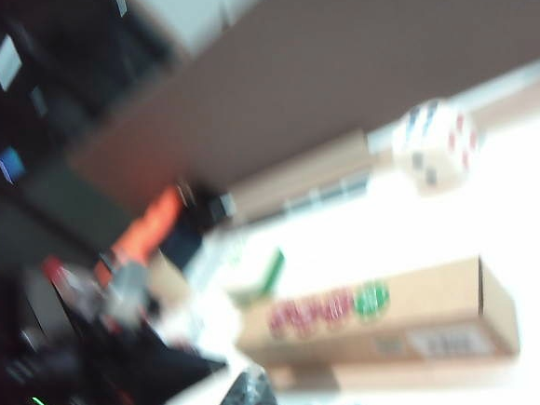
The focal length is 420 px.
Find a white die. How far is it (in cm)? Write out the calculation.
Pixel: (434, 138)
Endpoints: (408, 173), (464, 112)
Apparent size = √((464 − 408)² + (173 − 112)²) = 83 px
Real size ≈ 10.5 cm
Depth = focal length × real size ÷ apparent size = 420 × 10.5 ÷ 83 = 53.1 cm
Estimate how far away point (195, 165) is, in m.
0.959
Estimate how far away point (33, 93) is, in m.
1.866
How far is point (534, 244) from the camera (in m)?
0.415
